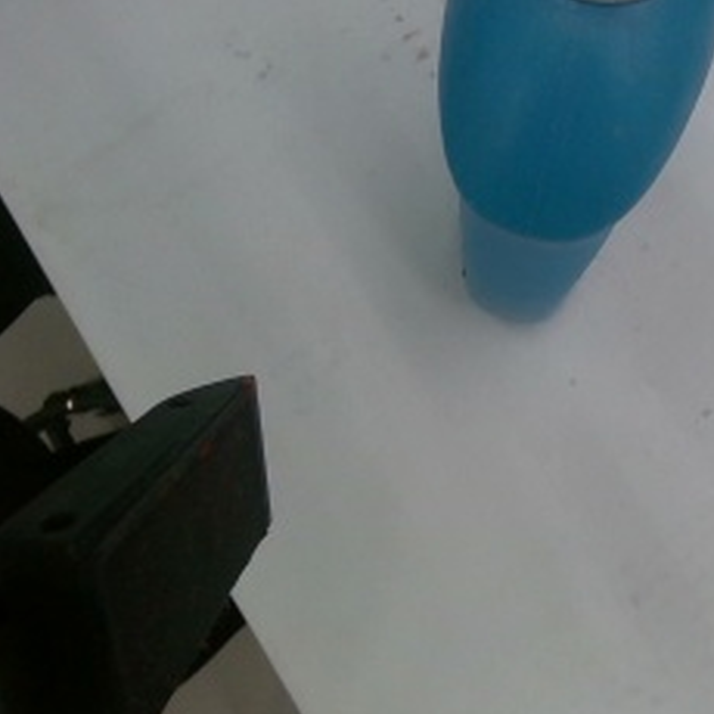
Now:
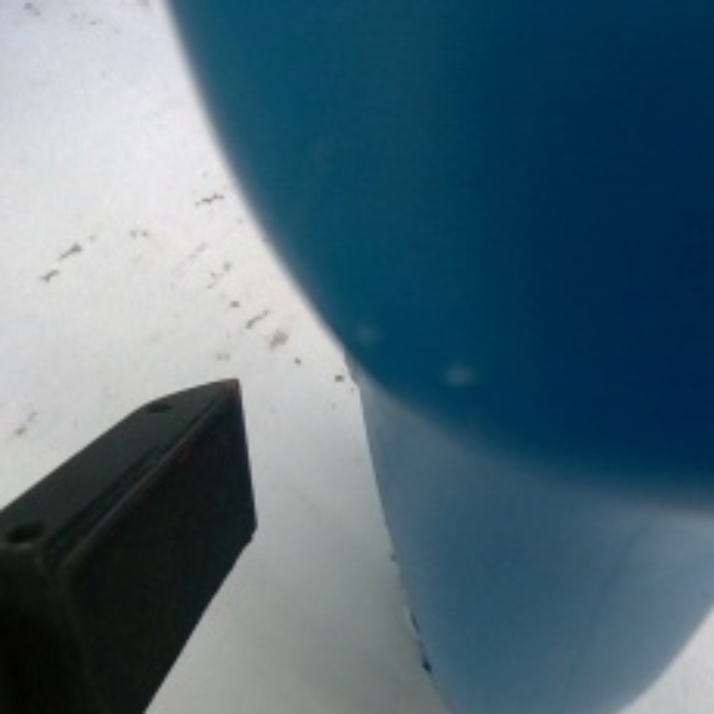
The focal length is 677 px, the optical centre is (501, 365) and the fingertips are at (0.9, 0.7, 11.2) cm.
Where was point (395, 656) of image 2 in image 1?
[447, 265]
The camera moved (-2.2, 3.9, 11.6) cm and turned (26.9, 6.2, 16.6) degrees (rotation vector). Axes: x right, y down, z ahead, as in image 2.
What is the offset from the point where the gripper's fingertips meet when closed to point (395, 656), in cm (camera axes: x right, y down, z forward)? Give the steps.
Match in image 1: (447, 265)
Lens distortion: small, but the parallax is too slight for a reliable depth
Depth: about 15.0 cm
Right of the camera = (x - centre x) * depth / focal length = (395 - 501) * 15.0 / 677 = -2.3 cm
Down from the camera = (y - centre y) * depth / focal length = (656 - 365) * 15.0 / 677 = 6.4 cm
From the fingertips = (right, down, depth) - fingertips = (-2.3, 6.4, 15.0) - (0.9, 0.7, 11.2) = (-3.2, 5.7, 3.8) cm
Is that point where the fingertips would close? no
